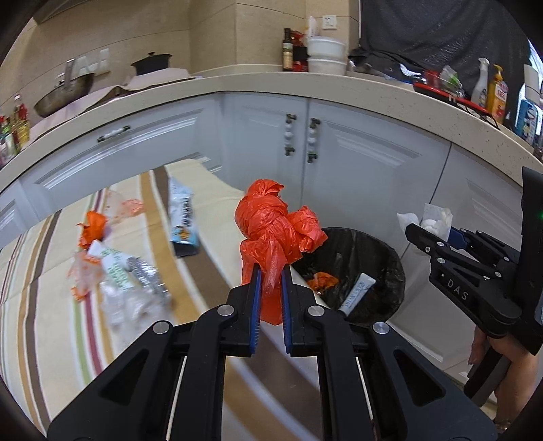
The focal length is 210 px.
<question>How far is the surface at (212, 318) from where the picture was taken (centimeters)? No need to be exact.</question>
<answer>About 7 centimeters.</answer>
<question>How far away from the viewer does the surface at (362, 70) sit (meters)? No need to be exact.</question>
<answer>I'd estimate 0.70 meters.</answer>
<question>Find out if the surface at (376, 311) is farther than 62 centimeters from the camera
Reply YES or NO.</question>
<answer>NO</answer>
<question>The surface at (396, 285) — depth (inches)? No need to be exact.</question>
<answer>It's about 14 inches away.</answer>
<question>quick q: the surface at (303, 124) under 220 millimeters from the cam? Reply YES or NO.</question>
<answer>NO</answer>
